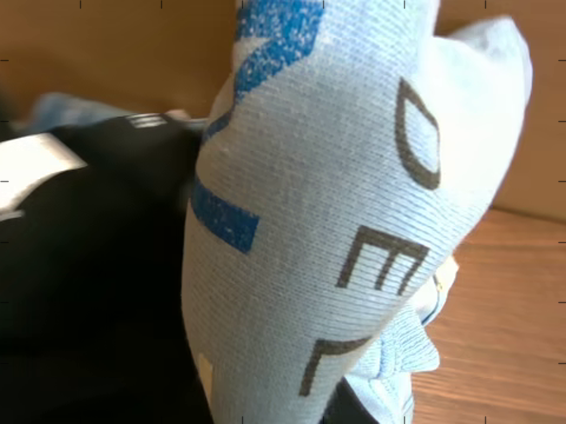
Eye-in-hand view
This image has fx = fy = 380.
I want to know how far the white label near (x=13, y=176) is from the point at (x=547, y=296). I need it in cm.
approx. 39.9 cm
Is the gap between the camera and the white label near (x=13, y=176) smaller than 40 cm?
yes
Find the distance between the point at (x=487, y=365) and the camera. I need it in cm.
approx. 31.2 cm
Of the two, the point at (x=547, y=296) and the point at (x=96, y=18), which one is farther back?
the point at (x=547, y=296)
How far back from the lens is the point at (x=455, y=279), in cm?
approx. 33.3 cm
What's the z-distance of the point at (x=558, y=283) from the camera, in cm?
approx. 34.5 cm
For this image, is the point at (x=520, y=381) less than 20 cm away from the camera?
no
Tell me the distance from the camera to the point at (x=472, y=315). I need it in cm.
approx. 32.4 cm
